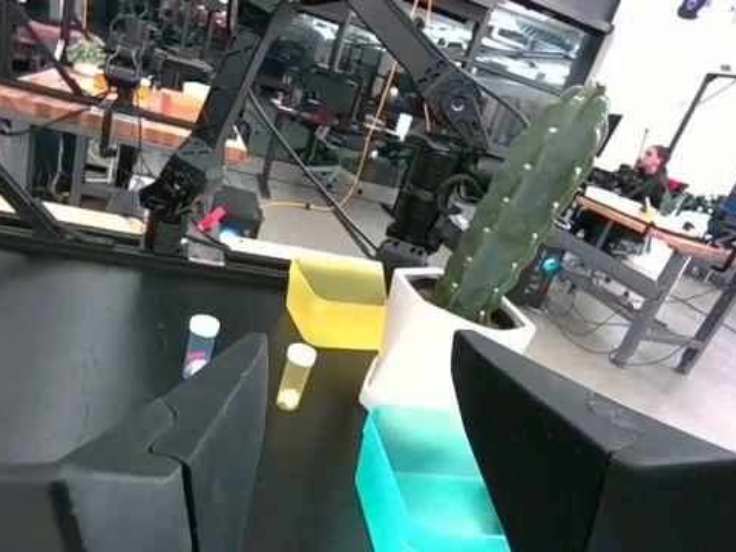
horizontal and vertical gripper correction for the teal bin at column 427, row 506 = right: 7.4 cm, down: 26.6 cm
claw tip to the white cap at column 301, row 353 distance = 35.5 cm
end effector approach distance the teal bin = 21.8 cm
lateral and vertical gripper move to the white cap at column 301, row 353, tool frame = left: 3.1 cm, down: 17.5 cm
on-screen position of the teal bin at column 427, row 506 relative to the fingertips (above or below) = below
